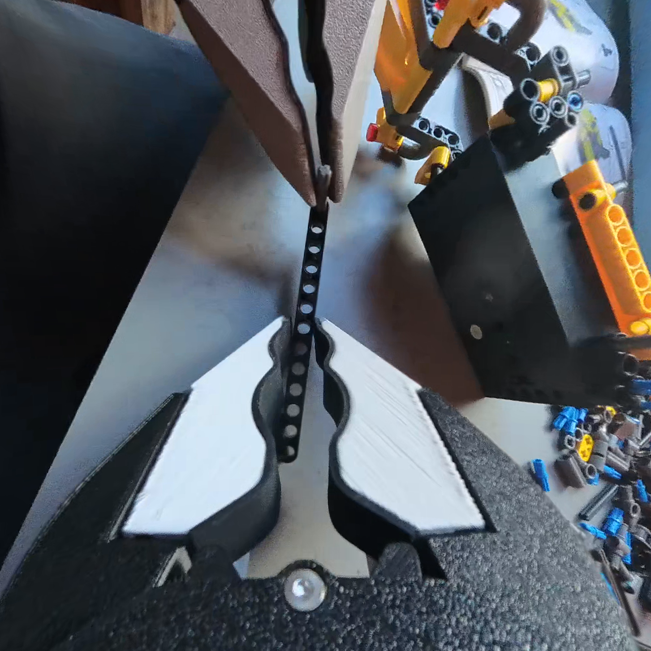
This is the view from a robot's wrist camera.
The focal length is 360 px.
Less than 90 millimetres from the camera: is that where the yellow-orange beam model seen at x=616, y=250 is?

no

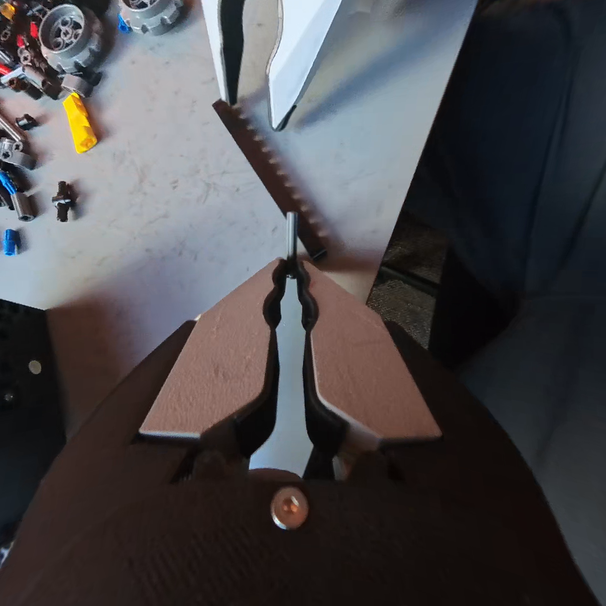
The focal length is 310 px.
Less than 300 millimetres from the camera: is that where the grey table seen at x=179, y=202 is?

yes

